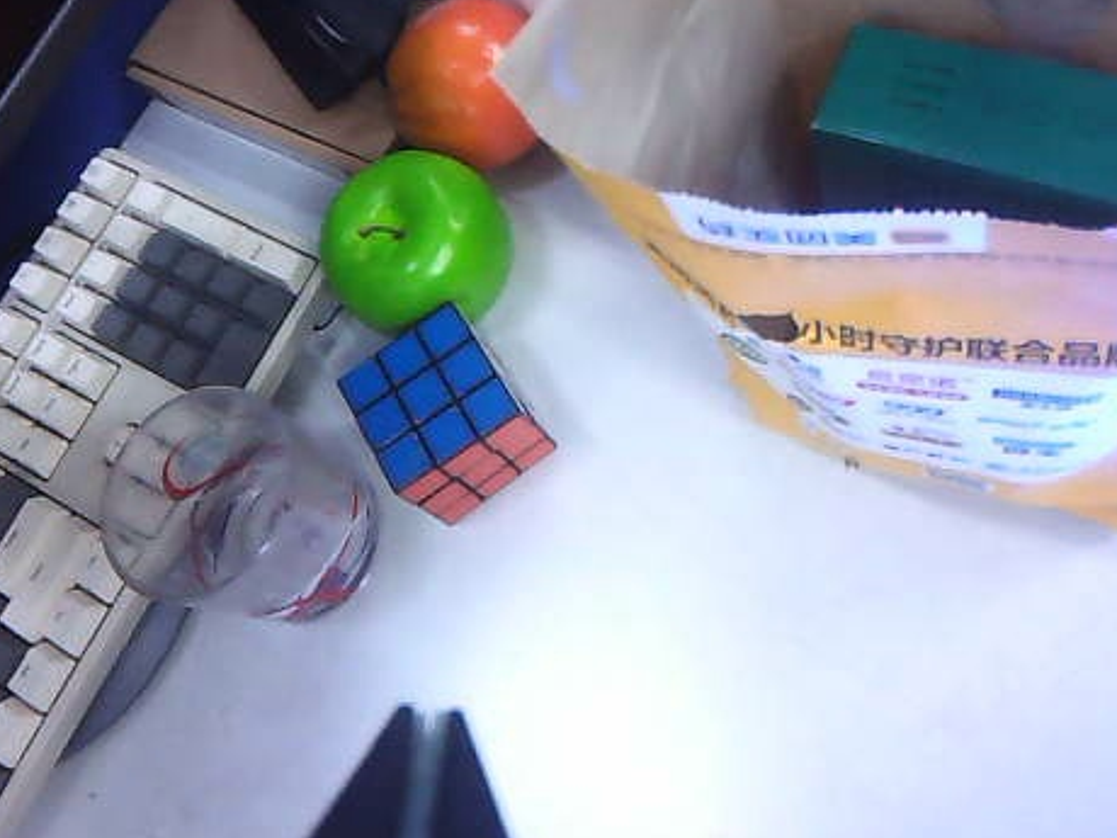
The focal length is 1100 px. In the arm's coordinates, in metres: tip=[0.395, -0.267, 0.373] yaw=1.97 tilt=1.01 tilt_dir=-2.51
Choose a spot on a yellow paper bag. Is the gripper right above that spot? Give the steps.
Yellow paper bag: pixel (950, 367)
Spot straight below the gripper: (848, 820)
Offset right in the image ≈ 0.051 m
Offset up in the image ≈ 0.087 m
Image right, in the arm's axes = (cos(yaw), sin(yaw)) = (cos(1.97), sin(1.97)) = (-0.389, 0.921)
Image up, in the arm's axes = (-sin(yaw), cos(yaw)) = (-0.921, -0.389)
Move = offset right × image right + offset up × image up = 0.051 × (-0.389, 0.921) + 0.087 × (-0.921, -0.389) = (-0.100, 0.013) m
New position = tip + move = (0.395, -0.267) + (-0.100, 0.013) = (0.295, -0.254) m
Distance to move = √((-0.100)² + 0.013²) = 0.101 m
Lined up (within 0.02 m)? 0.101 ≥ 0.02, so no
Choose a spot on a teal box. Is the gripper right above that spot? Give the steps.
Teal box: pixel (1025, 125)
Spot straight below the gripper: (848, 820)
Offset right in the image ≈ 0.082 m
Offset up in the image ≈ 0.171 m
Image right, in the arm's axes = (cos(yaw), sin(yaw)) = (cos(1.97), sin(1.97)) = (-0.389, 0.921)
Image up, in the arm's axes = (-sin(yaw), cos(yaw)) = (-0.921, -0.389)
Move = offset right × image right + offset up × image up = 0.082 × (-0.389, 0.921) + 0.171 × (-0.921, -0.389) = (-0.189, 0.009) m
New position = tip + move = (0.395, -0.267) + (-0.189, 0.009) = (0.206, -0.258) m
Distance to move = √((-0.189)² + 0.009²) = 0.189 m
Lined up (within 0.02 m)? 0.189 ≥ 0.02, so no
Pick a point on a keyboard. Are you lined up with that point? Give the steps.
Keyboard: pixel (3, 504)
Spot straight below the gripper: (848, 820)
Offset right in the image ≈ -0.332 m
Offset up in the image ≈ 0.116 m
Image right, in the arm's axes = (cos(yaw), sin(yaw)) = (cos(1.97), sin(1.97)) = (-0.389, 0.921)
Image up, in the arm's axes = (-sin(yaw), cos(yaw)) = (-0.921, -0.389)
Move = offset right × image right + offset up × image up = -0.332 × (-0.389, 0.921) + 0.116 × (-0.921, -0.389) = (0.022, -0.351) m
New position = tip + move = (0.395, -0.267) + (0.022, -0.351) = (0.417, -0.618) m
Distance to move = √(0.022² + (-0.351)²) = 0.352 m
Lined up (within 0.02 m)? 0.352 ≥ 0.02, so no
